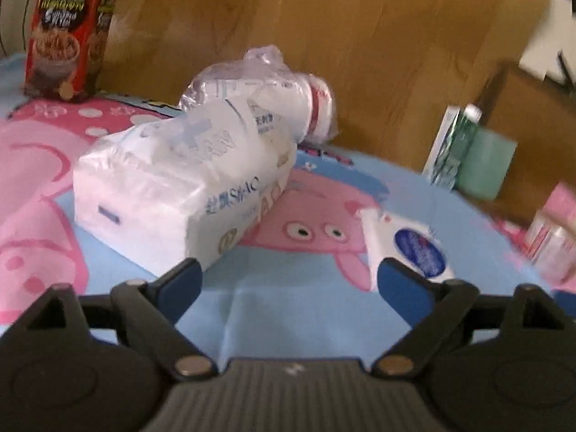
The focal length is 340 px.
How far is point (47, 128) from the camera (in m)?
0.257
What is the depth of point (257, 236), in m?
0.221
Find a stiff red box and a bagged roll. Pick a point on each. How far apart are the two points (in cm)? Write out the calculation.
Stiff red box: pixel (69, 24), depth ≈ 28.9 cm
Bagged roll: pixel (285, 98), depth ≈ 38.1 cm
Gap across the image ≈ 25.4 cm
Depth gap = 38.1 − 28.9 = 9.2 cm
Total distance = √(gap across the image² + depth gap²) = √(25.4² + 9.2²) = 27.0 cm
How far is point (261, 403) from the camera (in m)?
0.048
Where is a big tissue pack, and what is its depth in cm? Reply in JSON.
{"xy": [180, 185], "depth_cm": 14.4}
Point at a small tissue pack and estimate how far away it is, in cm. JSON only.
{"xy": [412, 249], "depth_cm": 24.2}
